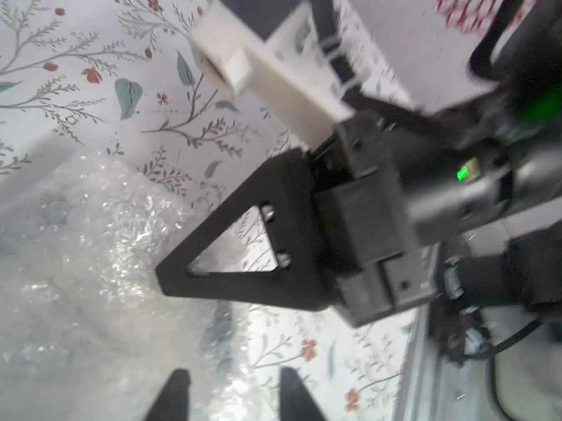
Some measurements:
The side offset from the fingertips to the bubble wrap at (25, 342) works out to 4in to the left.
